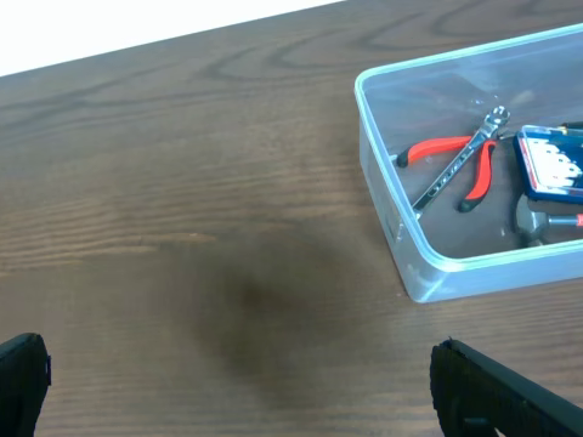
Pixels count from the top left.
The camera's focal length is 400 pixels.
1. What's the hand-relative offset to the container @ 547,73? No need to be exact. Reply in plain English.
276 millimetres right, 35 millimetres up and 304 millimetres forward.
2. Along the direction of approach, how far does the hammer @ 533,220 lie ahead of the tips? No need to be exact. Reply in plain English.
221 millimetres more.
3. What distance along the pointing axis separates the jaws from the pliers @ 434,146? No need to be exact. Reply in plain English.
Approx. 304 millimetres.
